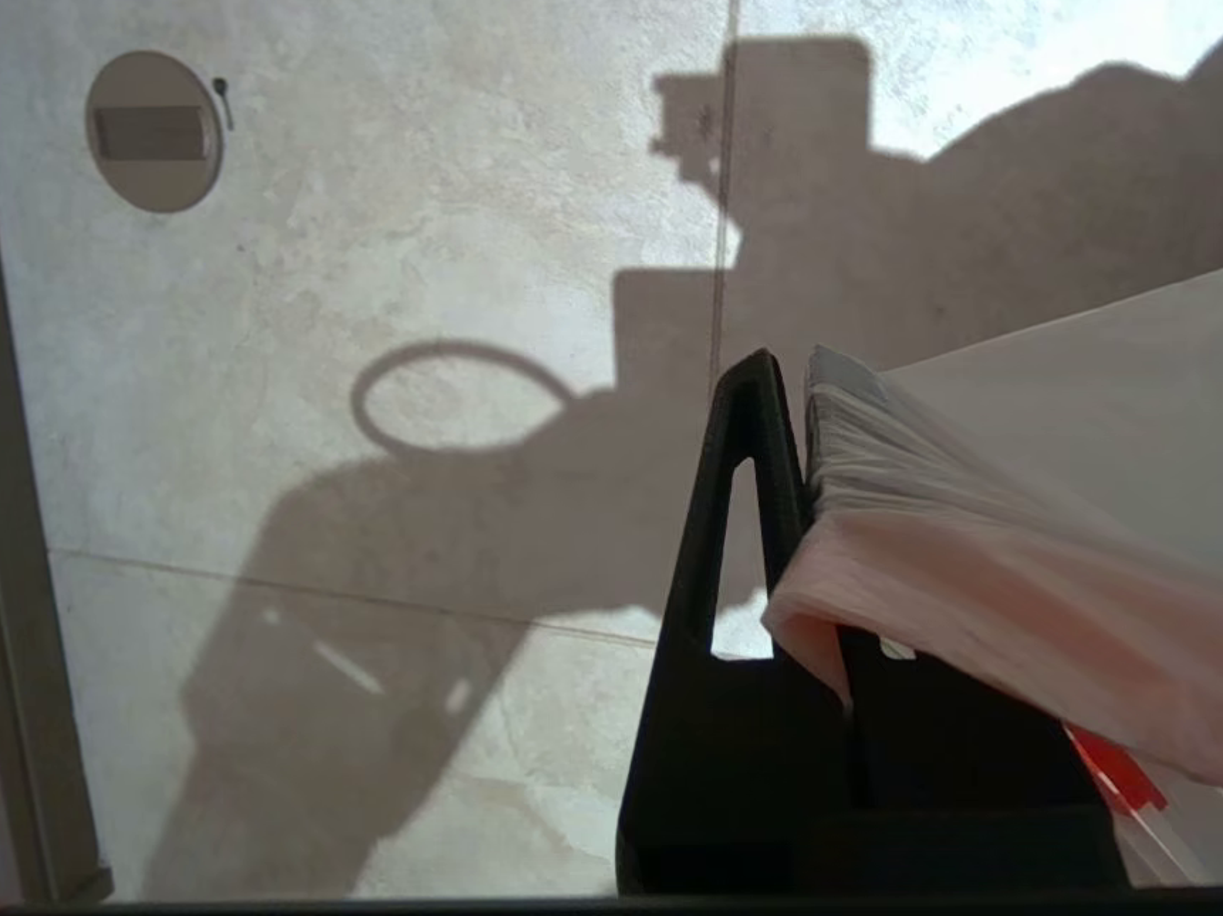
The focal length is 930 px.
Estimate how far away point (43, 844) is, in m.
0.423
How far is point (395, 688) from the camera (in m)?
0.391
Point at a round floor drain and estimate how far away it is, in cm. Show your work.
Pixel: (154, 117)
Opposite edges: (154, 53), (154, 210)
Apparent span = 210 − 53 = 157 px
Physical span ≈ 5.8 cm
Distance = focal length × physical span / apparent span = 930 × 5.8 / 157 = 34.4 cm
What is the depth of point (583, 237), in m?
0.322
